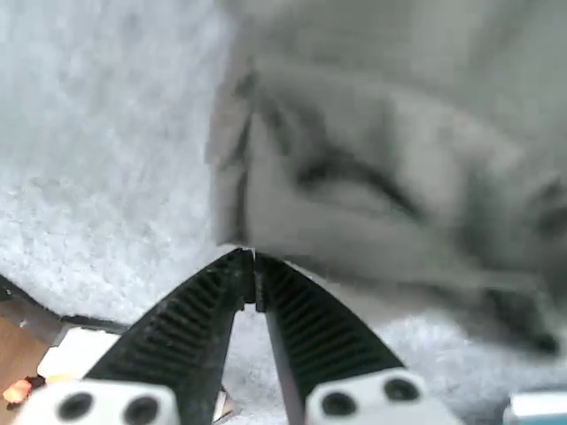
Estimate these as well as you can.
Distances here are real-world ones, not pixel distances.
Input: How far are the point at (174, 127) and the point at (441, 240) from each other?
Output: 8.9 cm.
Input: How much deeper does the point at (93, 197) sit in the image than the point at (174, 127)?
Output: 2.7 cm.
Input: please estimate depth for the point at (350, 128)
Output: 10.7 cm.
